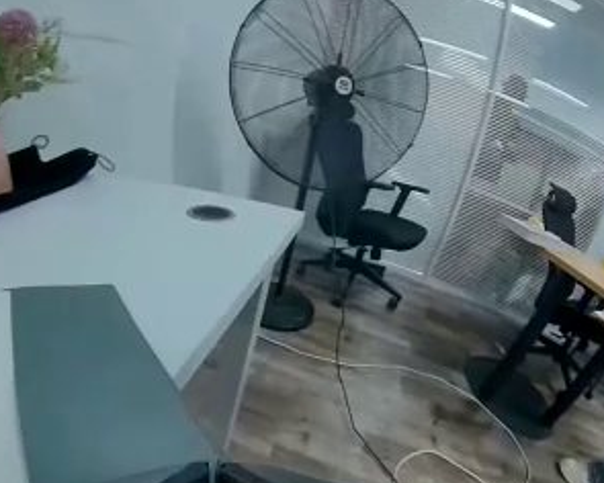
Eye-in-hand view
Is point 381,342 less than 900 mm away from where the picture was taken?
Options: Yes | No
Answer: No
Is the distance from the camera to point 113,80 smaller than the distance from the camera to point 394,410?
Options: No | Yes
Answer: Yes
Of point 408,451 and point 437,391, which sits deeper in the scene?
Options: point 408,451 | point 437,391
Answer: point 437,391
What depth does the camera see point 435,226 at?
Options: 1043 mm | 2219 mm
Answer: 2219 mm
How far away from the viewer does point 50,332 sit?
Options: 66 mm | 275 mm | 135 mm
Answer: 135 mm
